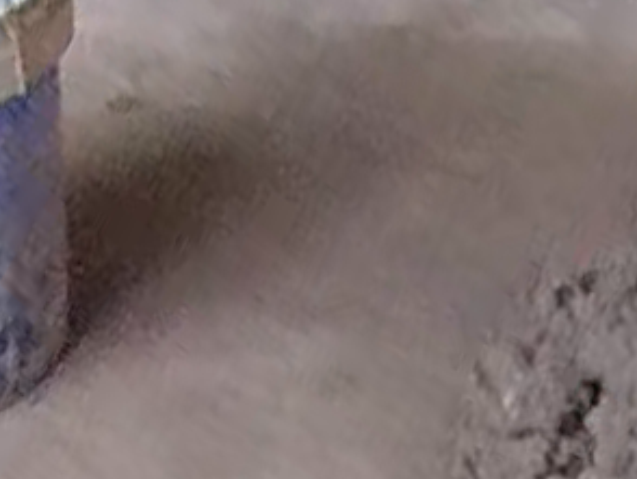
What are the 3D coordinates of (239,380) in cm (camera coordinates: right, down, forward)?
(-6.0, 10.7, 103.7)

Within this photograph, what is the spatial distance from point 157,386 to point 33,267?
135 millimetres

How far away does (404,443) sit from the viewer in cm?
98.5

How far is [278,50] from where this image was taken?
4.744ft

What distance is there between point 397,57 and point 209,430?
577 mm

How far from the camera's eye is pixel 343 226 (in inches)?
45.45

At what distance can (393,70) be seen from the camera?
1.43 metres

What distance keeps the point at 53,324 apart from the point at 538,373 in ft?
1.19

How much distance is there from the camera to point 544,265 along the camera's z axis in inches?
43.73

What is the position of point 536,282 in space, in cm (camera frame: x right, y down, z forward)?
(17.1, 3.4, 109.1)

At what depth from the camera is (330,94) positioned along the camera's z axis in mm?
1436

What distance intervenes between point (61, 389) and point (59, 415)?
0.02 m

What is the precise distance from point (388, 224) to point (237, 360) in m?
0.21

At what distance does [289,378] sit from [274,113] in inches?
19.00

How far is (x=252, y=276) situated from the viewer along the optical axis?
3.615 ft

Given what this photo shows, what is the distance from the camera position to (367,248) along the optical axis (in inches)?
44.66

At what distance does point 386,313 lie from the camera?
3.547 ft

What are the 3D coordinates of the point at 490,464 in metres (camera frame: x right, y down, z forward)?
(0.117, 0.154, 0.946)
